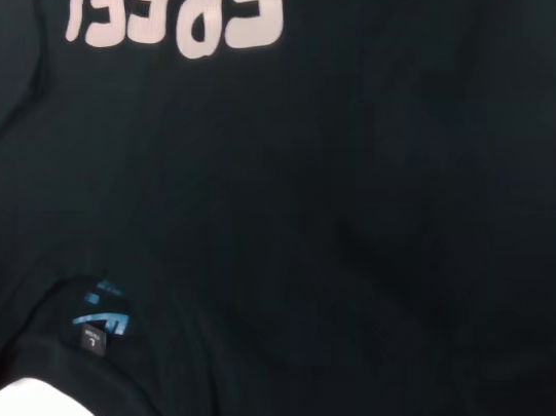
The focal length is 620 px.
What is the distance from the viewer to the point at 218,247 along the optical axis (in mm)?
277

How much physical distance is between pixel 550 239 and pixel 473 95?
0.056 meters

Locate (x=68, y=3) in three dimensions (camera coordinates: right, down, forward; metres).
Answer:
(-0.128, -0.125, 0.392)

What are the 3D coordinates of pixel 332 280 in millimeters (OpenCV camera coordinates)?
(21, 28, 237)

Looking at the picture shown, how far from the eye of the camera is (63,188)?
14.30 inches

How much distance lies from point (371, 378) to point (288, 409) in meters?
0.040

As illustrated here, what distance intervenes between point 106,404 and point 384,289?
0.163 meters

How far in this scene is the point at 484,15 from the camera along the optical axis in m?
0.213

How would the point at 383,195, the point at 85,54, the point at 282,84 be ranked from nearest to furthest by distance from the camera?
the point at 383,195 → the point at 282,84 → the point at 85,54

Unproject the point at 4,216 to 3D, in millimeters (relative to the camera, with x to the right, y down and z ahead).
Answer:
(-171, 5, 399)

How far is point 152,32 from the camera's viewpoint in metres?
0.331

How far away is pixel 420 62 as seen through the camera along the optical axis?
22.6 centimetres

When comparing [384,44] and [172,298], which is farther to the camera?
[172,298]

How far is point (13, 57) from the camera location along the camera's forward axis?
42.2 cm

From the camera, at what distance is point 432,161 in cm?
21.7

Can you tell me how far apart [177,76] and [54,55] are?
12.1 centimetres

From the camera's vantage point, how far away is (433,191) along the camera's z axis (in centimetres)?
21.6

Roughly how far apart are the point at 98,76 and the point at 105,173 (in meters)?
0.059

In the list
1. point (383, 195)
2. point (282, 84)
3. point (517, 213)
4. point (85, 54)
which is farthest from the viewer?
point (85, 54)

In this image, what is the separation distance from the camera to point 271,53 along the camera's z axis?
0.274m

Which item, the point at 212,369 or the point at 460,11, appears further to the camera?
the point at 212,369

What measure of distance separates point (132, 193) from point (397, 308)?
16.3cm

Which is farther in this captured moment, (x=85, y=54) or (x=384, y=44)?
(x=85, y=54)
